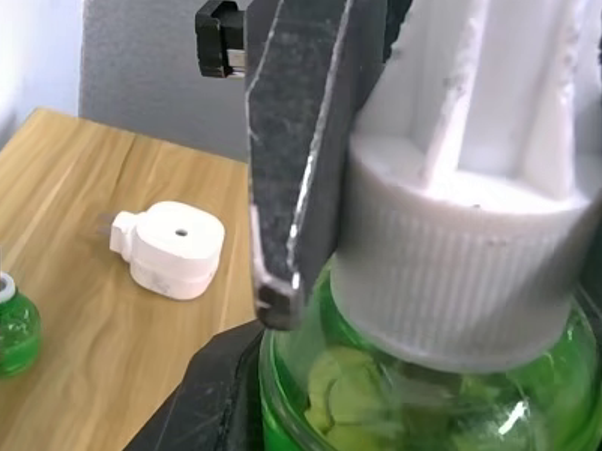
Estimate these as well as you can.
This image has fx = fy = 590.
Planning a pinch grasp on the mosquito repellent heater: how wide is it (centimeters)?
The real width of the mosquito repellent heater is roughly 7.9cm.

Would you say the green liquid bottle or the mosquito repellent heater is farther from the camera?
Given the green liquid bottle and the mosquito repellent heater, the farther one from the lens is the mosquito repellent heater.

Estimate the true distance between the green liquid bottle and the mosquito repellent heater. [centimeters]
Measured in 3D, the distance from the green liquid bottle to the mosquito repellent heater is 34.4cm.

